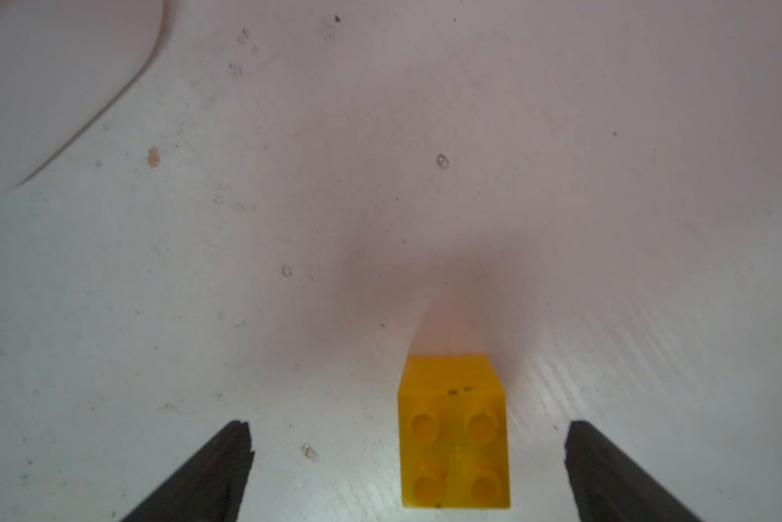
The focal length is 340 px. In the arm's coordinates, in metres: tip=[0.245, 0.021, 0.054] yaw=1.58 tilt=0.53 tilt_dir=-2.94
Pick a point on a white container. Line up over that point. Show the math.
White container: pixel (47, 9)
Where the gripper would land: (402, 428)
Gap right in the picture ~ -0.106 m
Gap up in the picture ~ 0.118 m
Picture right, in the arm's axes = (cos(yaw), sin(yaw)) = (cos(1.58), sin(1.58)) = (-0.009, 1.000)
Picture up, in the arm's axes = (-sin(yaw), cos(yaw)) = (-1.000, -0.009)
Move = gap right * picture right + gap up * picture up = -0.106 * (-0.009, 1.000) + 0.118 * (-1.000, -0.009) = (-0.117, -0.107) m
Goal = tip + move = (0.245, 0.021) + (-0.117, -0.107) = (0.128, -0.086) m
Distance to move = sqrt((-0.117)**2 + (-0.107)**2) = 0.159 m
Lined up before moving (within 0.02 m)? 0.159 >= 0.02, so no
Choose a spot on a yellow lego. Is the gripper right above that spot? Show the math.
Yellow lego: pixel (452, 395)
Where the gripper would land: (402, 428)
Gap right in the picture ~ 0.014 m
Gap up in the picture ~ 0.009 m
Picture right, in the arm's axes = (cos(yaw), sin(yaw)) = (cos(1.58), sin(1.58)) = (-0.009, 1.000)
Picture up, in the arm's axes = (-sin(yaw), cos(yaw)) = (-1.000, -0.009)
Move = gap right * picture right + gap up * picture up = 0.014 * (-0.009, 1.000) + 0.009 * (-1.000, -0.009) = (-0.009, 0.014) m
Goal = tip + move = (0.245, 0.021) + (-0.009, 0.014) = (0.236, 0.035) m
Distance to move = sqrt((-0.009)**2 + 0.014**2) = 0.017 m
Lined up (within 0.02 m)? 0.017 < 0.02, so yes
